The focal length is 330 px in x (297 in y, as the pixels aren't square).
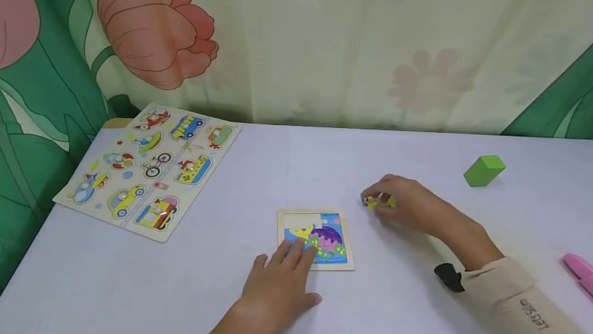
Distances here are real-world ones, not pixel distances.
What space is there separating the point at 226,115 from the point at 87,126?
289mm

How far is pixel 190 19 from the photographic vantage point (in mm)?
559

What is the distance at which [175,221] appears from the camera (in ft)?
1.700

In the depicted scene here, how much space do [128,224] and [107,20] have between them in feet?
1.270

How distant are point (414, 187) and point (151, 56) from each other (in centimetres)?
51.1

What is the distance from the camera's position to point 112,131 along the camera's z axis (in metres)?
0.632

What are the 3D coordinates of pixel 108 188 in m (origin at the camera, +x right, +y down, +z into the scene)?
(-0.330, 0.042, 0.547)

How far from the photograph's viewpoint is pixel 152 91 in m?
0.677

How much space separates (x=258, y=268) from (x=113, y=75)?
544 millimetres

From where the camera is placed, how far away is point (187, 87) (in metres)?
0.700

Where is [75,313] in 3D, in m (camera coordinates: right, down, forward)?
(-0.300, 0.221, 0.425)

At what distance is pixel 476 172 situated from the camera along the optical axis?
590 millimetres

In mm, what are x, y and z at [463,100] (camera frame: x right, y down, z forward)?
(321, -144, 671)

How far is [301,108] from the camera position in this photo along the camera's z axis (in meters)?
0.706

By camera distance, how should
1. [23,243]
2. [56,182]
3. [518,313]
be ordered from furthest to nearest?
[56,182] > [23,243] > [518,313]

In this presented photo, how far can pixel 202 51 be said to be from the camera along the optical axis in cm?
61.3

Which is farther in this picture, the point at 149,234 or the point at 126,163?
the point at 126,163

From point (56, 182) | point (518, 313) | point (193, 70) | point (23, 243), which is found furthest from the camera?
point (193, 70)

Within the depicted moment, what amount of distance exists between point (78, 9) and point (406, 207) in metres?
0.664

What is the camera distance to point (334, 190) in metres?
0.588

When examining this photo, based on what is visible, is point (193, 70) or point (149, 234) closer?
point (149, 234)

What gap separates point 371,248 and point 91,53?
65.2 centimetres

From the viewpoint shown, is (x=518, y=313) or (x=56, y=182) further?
(x=56, y=182)
